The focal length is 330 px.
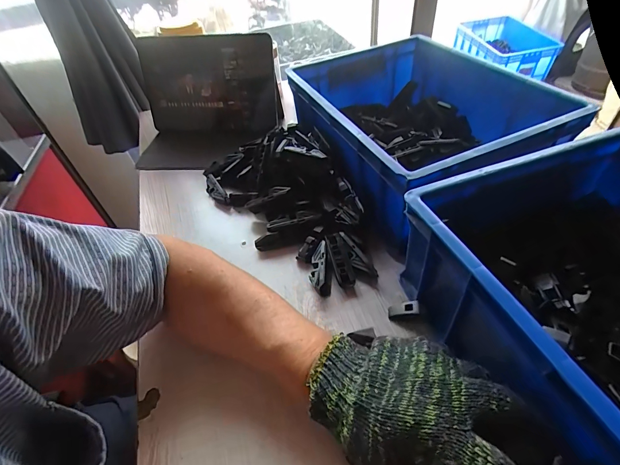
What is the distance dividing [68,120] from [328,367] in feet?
2.688

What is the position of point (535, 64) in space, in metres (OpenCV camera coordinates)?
(1.385, -1.029, 2.030)

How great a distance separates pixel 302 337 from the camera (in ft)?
0.939

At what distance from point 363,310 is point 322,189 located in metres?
0.176

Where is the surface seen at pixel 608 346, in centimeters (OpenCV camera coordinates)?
(23.6, 9.0, 26.2)

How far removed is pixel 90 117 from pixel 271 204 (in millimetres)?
531

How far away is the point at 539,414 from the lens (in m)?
0.215

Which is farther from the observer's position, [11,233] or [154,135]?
[154,135]

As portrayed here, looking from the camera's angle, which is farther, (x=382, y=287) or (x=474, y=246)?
(x=382, y=287)

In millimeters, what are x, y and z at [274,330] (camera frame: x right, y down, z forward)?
(-31, 86, 290)

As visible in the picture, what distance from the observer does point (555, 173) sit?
32.7cm

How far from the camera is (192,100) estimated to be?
0.604m

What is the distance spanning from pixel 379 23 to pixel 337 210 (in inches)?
34.08

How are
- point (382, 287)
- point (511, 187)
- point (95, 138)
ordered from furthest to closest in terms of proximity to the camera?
1. point (95, 138)
2. point (382, 287)
3. point (511, 187)

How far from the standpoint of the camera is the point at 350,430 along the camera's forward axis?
23.2cm

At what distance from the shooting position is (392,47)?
1.949 ft

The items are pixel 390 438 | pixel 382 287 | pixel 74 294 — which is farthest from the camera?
pixel 382 287

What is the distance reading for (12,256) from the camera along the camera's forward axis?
207 mm

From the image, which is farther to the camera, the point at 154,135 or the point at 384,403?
the point at 154,135

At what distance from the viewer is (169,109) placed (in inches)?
24.79

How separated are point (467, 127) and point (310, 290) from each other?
1.221ft

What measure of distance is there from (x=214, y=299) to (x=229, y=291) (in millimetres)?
15

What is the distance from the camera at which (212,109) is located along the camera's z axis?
0.632m
